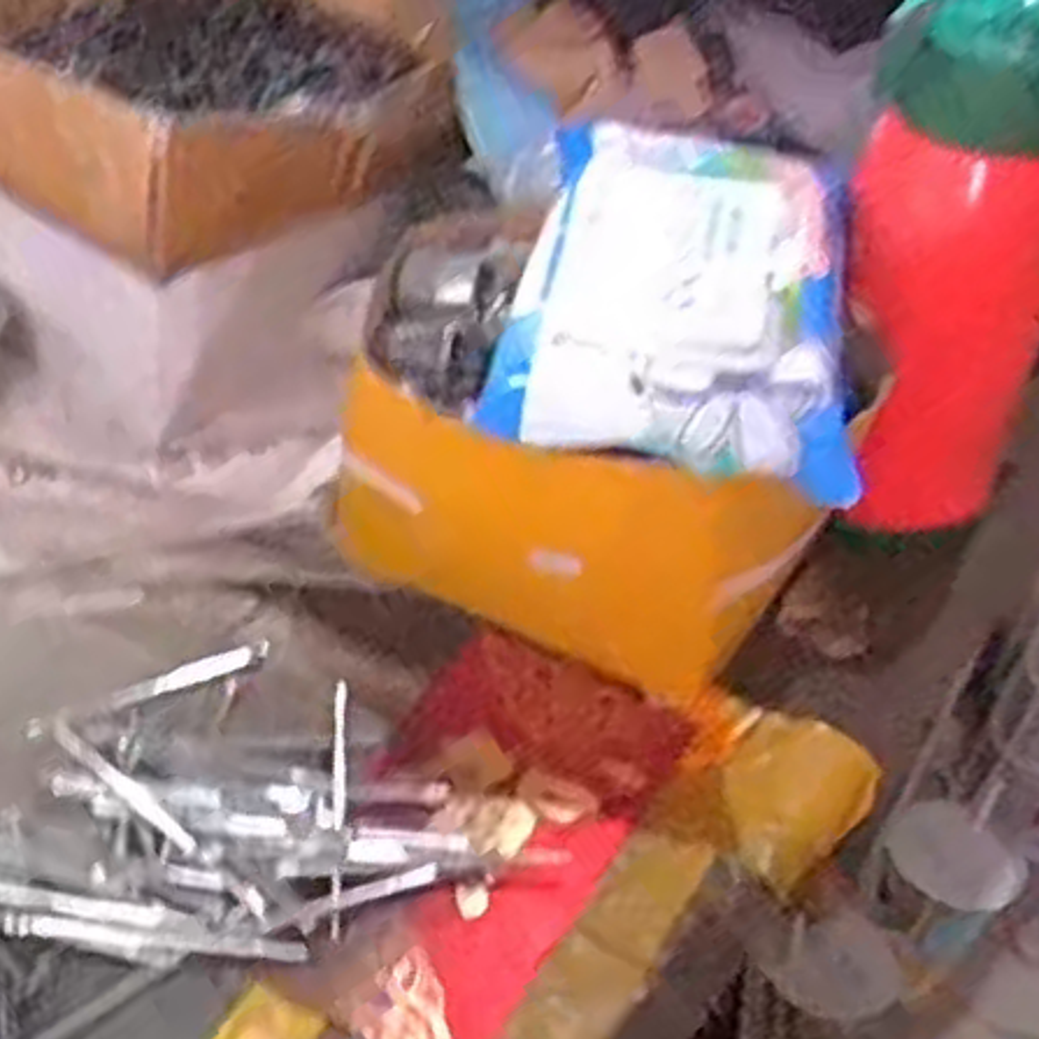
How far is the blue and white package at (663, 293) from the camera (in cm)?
46.5
